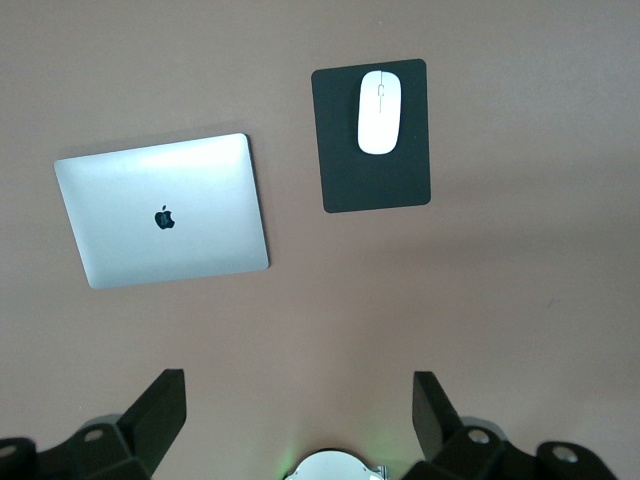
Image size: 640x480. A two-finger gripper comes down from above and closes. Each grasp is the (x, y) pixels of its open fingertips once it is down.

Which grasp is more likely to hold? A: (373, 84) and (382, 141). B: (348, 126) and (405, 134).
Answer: B

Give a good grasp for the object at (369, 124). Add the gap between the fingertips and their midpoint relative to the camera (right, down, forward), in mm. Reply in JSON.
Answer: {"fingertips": [[351, 113], [404, 113]], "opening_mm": 77, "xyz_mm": [79, -189, 558]}

